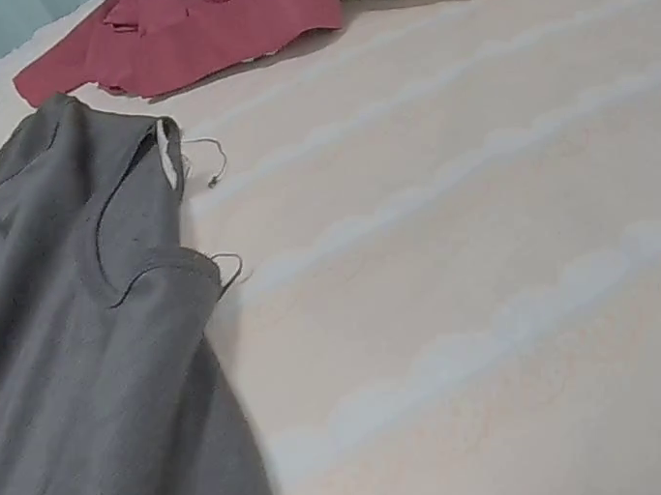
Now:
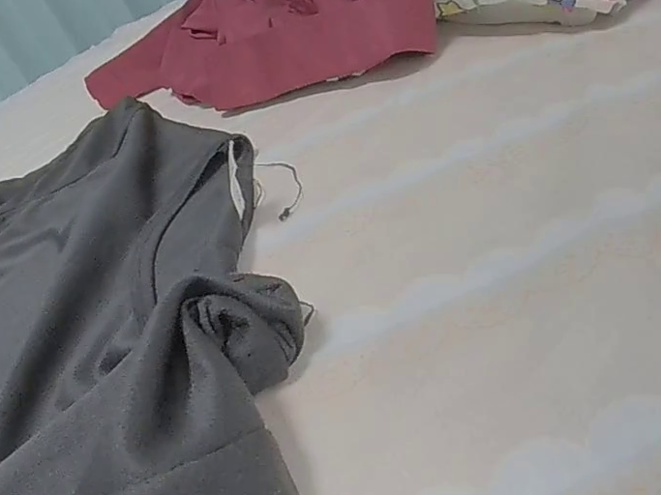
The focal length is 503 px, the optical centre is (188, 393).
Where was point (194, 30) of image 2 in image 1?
[115, 25]
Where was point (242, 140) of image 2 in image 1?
[169, 121]
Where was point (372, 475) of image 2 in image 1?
[307, 383]
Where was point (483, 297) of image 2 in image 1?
[391, 229]
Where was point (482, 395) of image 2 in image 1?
[396, 307]
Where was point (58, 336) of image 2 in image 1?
[13, 313]
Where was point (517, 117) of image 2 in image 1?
[416, 77]
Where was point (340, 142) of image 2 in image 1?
[258, 115]
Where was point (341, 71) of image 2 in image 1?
[255, 51]
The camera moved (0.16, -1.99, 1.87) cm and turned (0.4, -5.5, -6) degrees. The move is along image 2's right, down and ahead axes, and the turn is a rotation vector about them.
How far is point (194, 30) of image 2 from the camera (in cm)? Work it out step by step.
Same point in image 1: (115, 25)
Lens distortion: too large to triangulate
Estimated depth ≈ 37.1 cm
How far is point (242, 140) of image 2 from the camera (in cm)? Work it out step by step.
Same point in image 1: (169, 121)
Lens distortion: too large to triangulate
Estimated depth ≈ 27.5 cm
